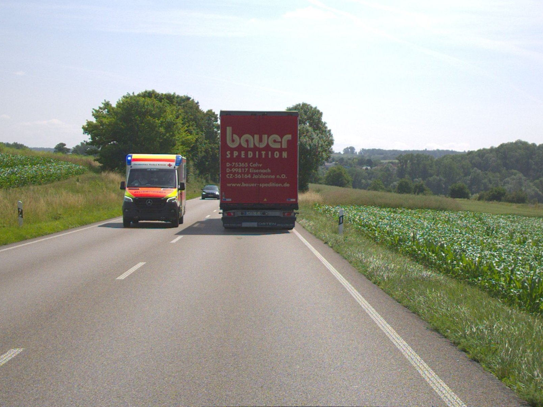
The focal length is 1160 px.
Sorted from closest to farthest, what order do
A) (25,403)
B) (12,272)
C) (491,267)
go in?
(25,403) < (12,272) < (491,267)

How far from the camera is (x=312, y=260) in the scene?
23431 mm

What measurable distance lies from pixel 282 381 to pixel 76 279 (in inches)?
400

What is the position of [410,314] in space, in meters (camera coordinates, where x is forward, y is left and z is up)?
(13.78, -1.65, -1.31)

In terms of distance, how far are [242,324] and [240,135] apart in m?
24.5

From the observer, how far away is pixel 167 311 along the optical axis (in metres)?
13.9

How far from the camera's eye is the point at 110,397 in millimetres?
8430

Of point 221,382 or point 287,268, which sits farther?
point 287,268

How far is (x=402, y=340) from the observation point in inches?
452

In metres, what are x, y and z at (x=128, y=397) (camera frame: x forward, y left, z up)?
(8.44, 1.04, -1.40)

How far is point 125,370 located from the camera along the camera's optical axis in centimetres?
952

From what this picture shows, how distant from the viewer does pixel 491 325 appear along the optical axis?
11.4 m

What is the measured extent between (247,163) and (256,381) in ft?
92.6

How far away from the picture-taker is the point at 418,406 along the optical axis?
8002 mm

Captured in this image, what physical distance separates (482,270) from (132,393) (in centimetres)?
1779

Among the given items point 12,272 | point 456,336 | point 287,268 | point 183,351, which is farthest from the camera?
point 287,268

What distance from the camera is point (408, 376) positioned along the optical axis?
369 inches

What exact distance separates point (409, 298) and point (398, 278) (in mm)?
2377

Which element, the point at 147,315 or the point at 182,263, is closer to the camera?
the point at 147,315

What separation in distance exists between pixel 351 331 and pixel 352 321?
76 centimetres

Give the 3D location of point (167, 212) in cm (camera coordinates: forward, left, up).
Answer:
(4185, 375, -31)

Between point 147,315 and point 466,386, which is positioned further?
point 147,315

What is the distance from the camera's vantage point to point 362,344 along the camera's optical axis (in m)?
11.1
